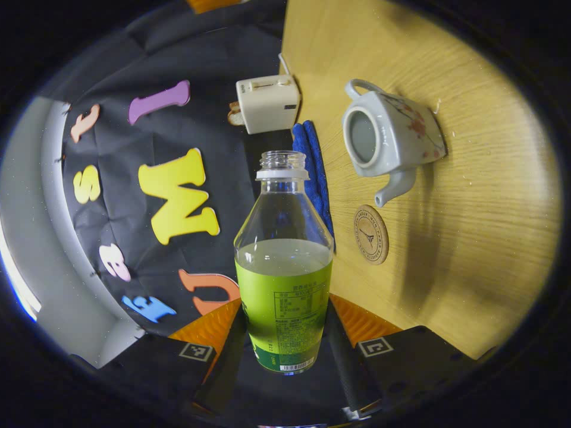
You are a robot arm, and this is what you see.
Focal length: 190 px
Measured from the camera, pixel (195, 293) is 66.1cm away.
The camera is separated from pixel (439, 206) by 14.6cm.
From the lens, pixel (359, 291) is about 35.6cm away.
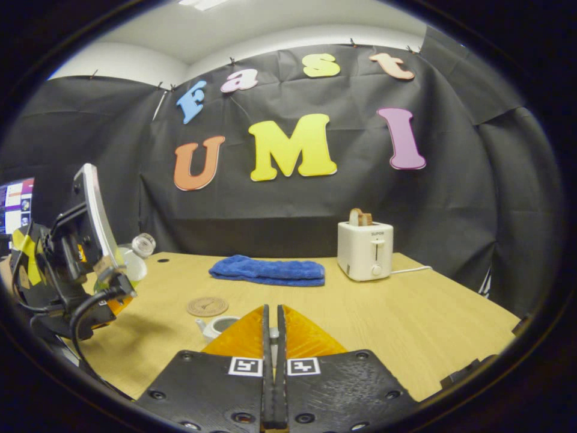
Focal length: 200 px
Measured from the camera, pixel (189, 343) is 20.7cm away.
The camera is separated from pixel (396, 284) by 41.5cm.
From the lens, pixel (197, 118) is about 88.0cm away.
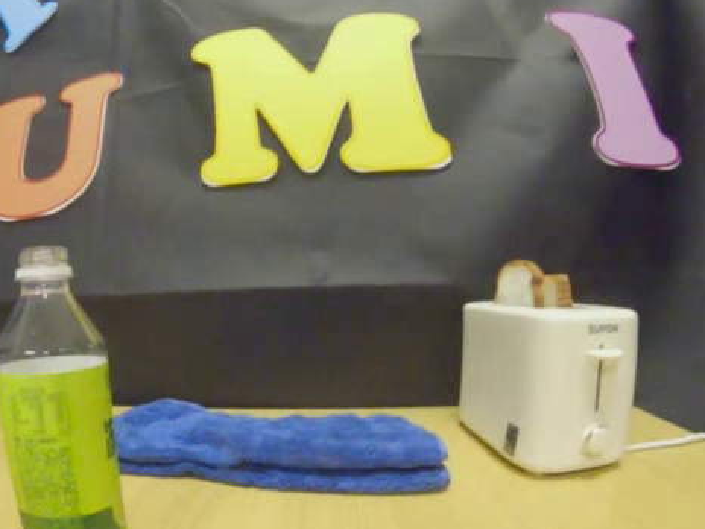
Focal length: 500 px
Measured from the camera, pixel (58, 361) is 18.5cm away.
The camera is separated from pixel (5, 499) by 27.6cm.
From the lens, pixel (290, 361) is about 61.8cm away.
